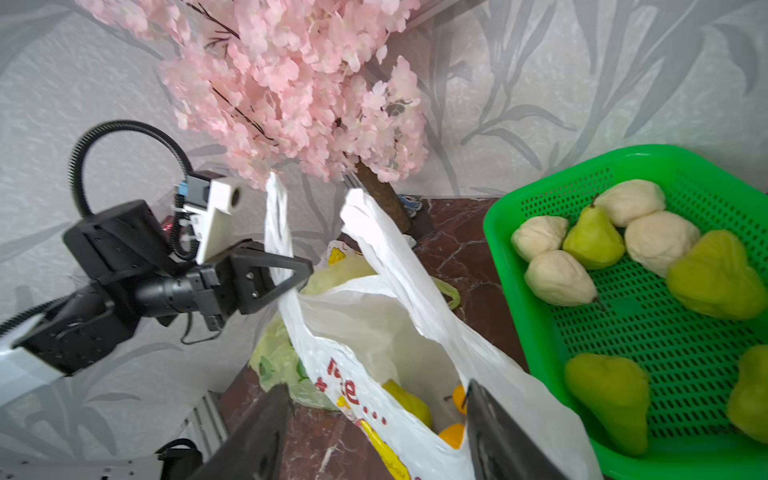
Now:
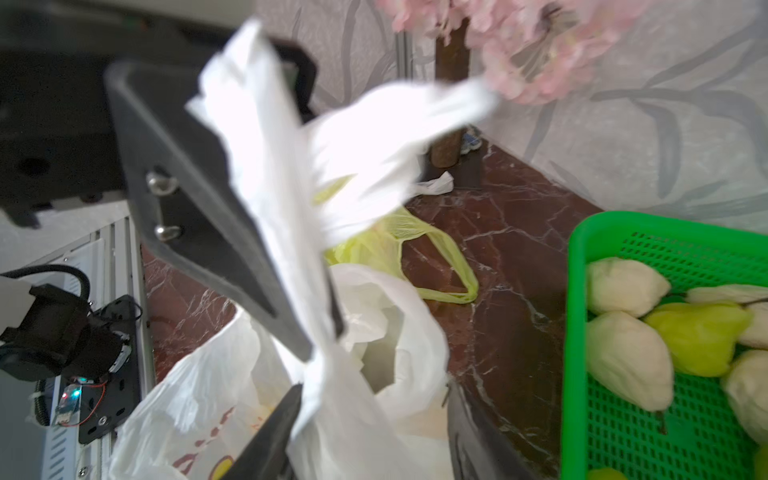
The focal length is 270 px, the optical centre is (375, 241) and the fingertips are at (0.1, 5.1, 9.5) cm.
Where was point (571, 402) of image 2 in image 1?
[515, 321]
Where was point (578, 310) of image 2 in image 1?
[502, 266]
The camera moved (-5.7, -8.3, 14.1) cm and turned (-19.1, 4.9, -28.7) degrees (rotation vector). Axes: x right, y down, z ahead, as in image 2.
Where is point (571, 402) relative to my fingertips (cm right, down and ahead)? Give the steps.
Match in image 1: (515, 321)
Lens distortion: small
With the camera's turn undone = (515, 321) rotated by (19.1, -4.9, 28.7) degrees = (450, 277)
Shift in y = 277 - 402 = -125 px
Pixels from centre = 277 - 241 = 36 px
Depth = (focal length * move down - pixels from centre * move ahead) / shift = (270 * (-8.3) - 36 * 14.1) / (-125) = (-2241 - 507.6) / (-125) = -2748.6 / (-125) = 22.0 cm
Right of the camera ~ 16.0 cm
Down from the camera ~ 12.3 cm
From the fingertips = (right, down, depth) - fingertips = (16.0, 12.3, 22.0) - (0.1, 5.1, 9.5) = (15.9, 7.2, 12.5) cm
Would the fingertips close on that exact spot? no
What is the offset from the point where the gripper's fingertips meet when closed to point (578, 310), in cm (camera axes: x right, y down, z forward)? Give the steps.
Match in image 1: (502, 266)
Lens distortion: small
With the camera's turn undone = (502, 266) rotated by (19.1, -4.9, 28.7) degrees = (470, 230)
Shift in x = 470 - 578 = -108 px
Pixels from centre = 470 - 375 = 95 px
Depth = (focal length * move right - pixels from centre * move ahead) / shift = (270 * (-5.7) - 95 * 14.1) / (-108) = (-1539 - 1339.5) / (-108) = -2878.5 / (-108) = 26.7 cm
Right of the camera ~ 20.2 cm
Down from the camera ~ 6.4 cm
From the fingertips = (right, down, depth) - fingertips = (20.2, 6.4, 26.7) - (0.1, 5.1, 9.5) = (20.1, 1.3, 17.2) cm
Would the fingertips close on that exact spot? no
